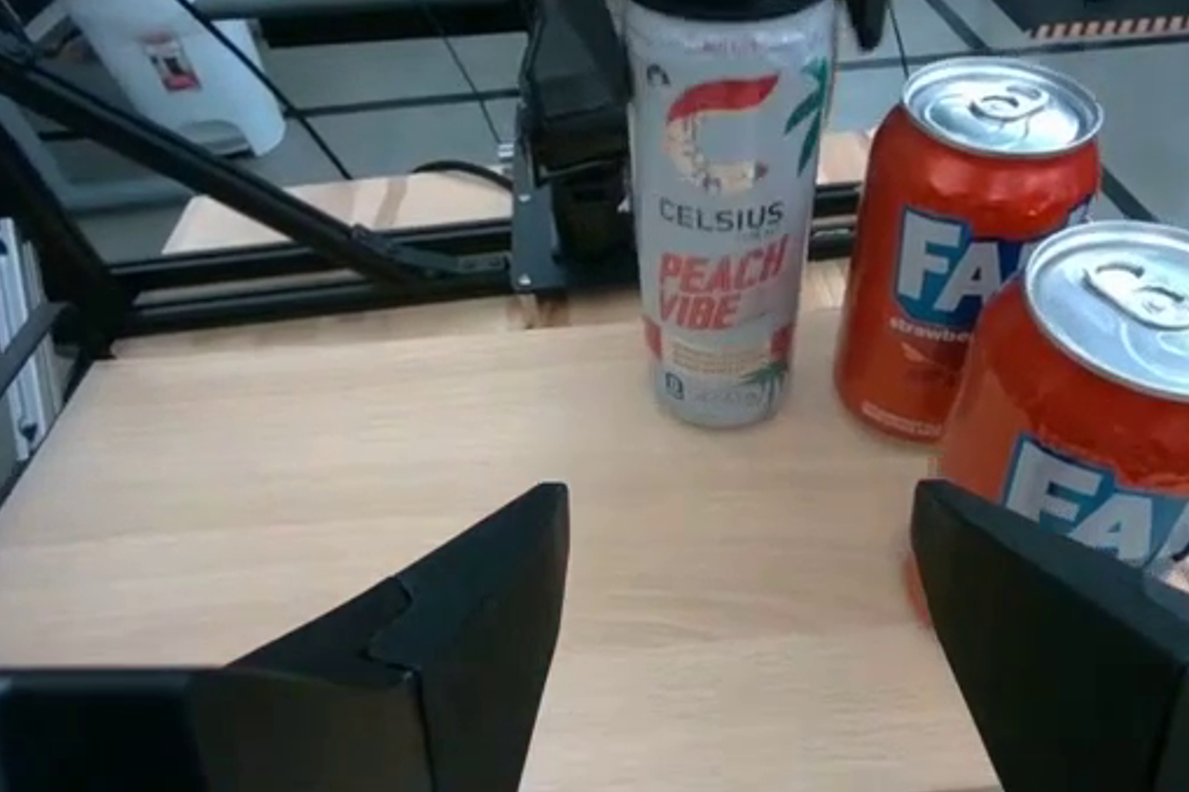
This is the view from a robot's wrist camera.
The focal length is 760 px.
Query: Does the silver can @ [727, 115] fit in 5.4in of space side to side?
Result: Yes
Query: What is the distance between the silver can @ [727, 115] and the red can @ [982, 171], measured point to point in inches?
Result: 2.8in
